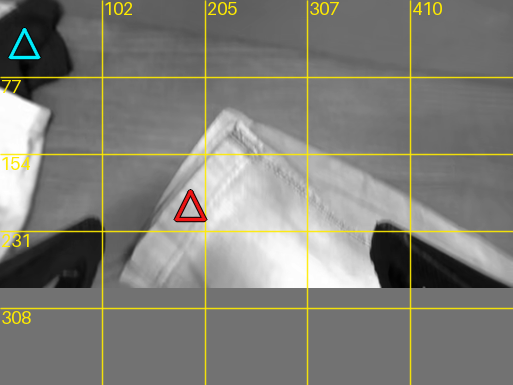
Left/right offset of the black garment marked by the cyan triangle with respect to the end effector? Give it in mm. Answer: 225 mm left or so.
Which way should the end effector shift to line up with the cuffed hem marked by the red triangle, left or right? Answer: Left for the cuffed hem marked by the red triangle.
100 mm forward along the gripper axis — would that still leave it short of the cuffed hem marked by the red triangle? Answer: yes
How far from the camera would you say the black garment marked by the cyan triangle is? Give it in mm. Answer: Somewhere near 288 mm.
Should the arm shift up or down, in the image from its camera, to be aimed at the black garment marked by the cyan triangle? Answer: Move up in the image.
